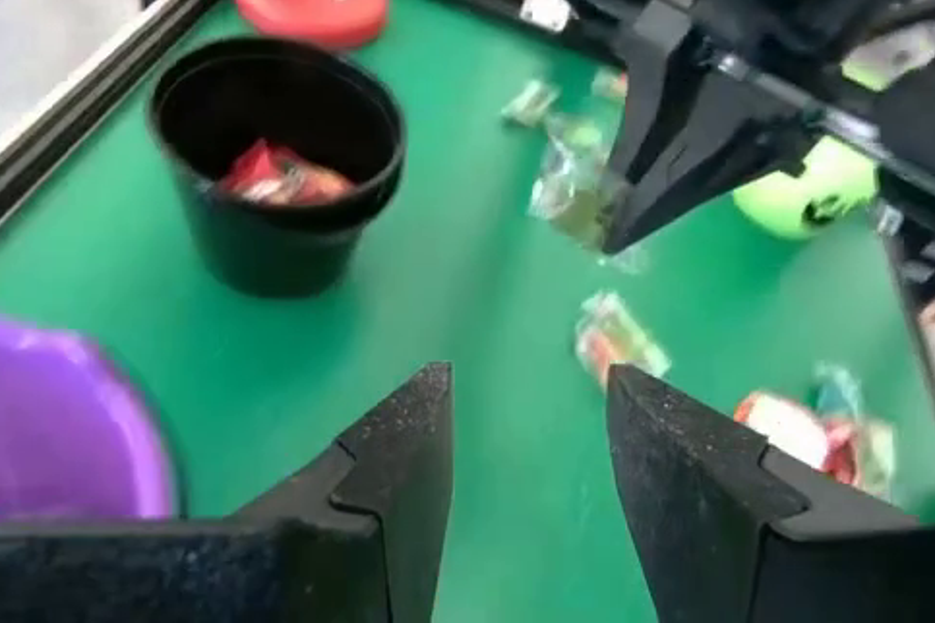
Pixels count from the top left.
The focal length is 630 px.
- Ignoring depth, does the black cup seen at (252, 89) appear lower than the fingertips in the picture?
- No.
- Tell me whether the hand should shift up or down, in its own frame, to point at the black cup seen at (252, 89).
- For pointing at the black cup seen at (252, 89), the required vertical shift in the gripper's frame is up.
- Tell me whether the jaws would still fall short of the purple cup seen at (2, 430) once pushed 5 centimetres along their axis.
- Yes.
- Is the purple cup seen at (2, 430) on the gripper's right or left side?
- Looks like left.
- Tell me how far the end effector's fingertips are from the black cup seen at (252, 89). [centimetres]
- About 37.6 centimetres from the black cup seen at (252, 89).
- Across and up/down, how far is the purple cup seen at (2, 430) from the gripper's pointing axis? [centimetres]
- The in-plane displacement from the gripper axis to the purple cup seen at (2, 430) amounts to 21.1 centimetres left and 9.4 centimetres down.
